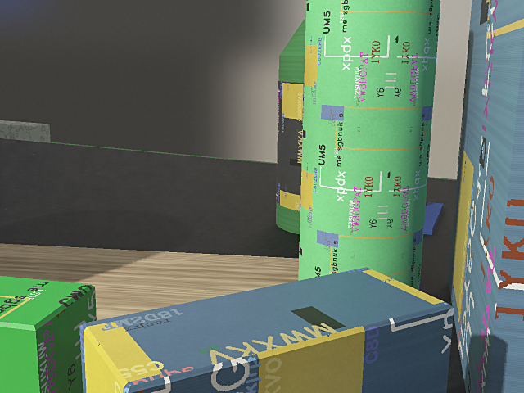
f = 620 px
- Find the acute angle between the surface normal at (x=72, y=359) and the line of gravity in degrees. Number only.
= 90
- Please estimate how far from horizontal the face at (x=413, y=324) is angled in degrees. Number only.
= 90
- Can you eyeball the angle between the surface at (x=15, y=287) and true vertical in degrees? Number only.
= 90
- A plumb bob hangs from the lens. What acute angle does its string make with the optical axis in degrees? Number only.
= 78
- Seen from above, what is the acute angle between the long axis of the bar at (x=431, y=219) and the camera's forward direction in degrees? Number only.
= 21
